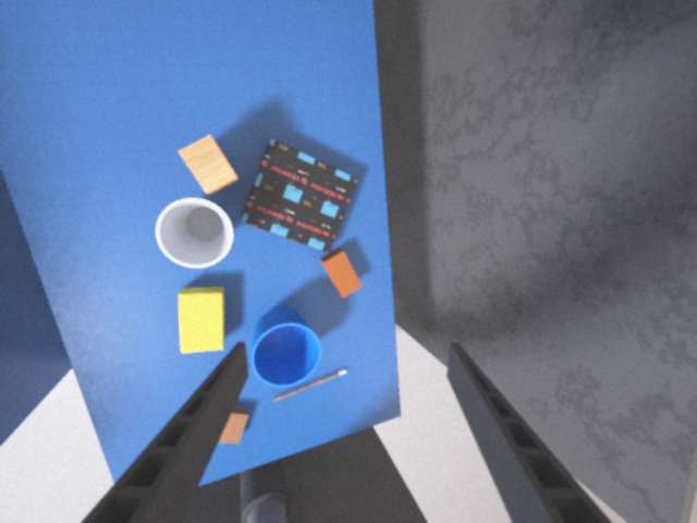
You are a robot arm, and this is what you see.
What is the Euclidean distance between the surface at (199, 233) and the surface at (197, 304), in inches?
4
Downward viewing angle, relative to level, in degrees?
68
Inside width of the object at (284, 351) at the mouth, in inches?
4
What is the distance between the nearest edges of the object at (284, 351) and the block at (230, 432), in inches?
4
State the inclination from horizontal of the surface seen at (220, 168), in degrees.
0
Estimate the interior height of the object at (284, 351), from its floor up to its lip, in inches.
3
